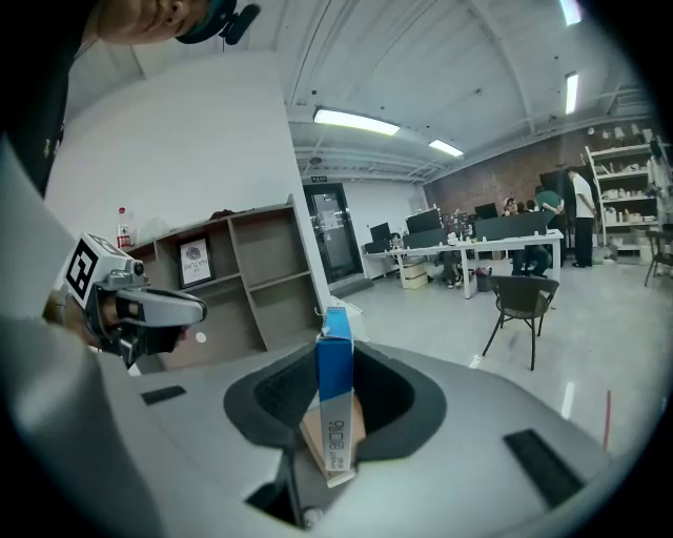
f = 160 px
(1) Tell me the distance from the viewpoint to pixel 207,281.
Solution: 533 millimetres.
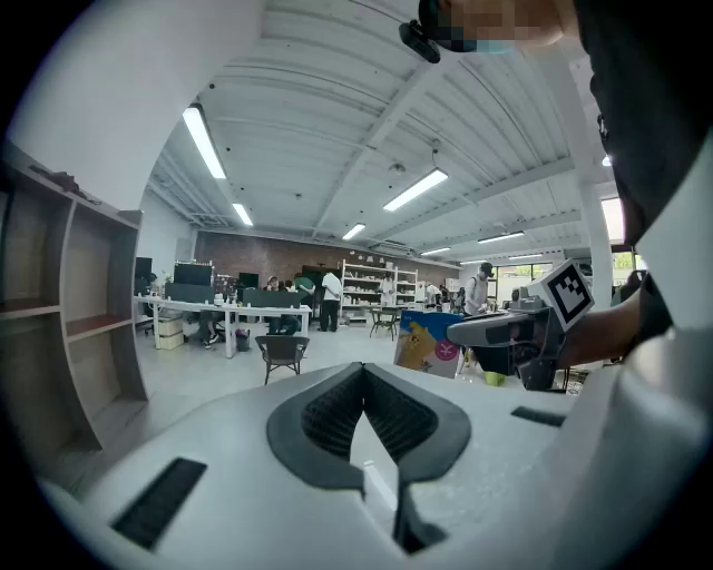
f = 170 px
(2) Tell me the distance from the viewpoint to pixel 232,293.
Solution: 2208 millimetres.
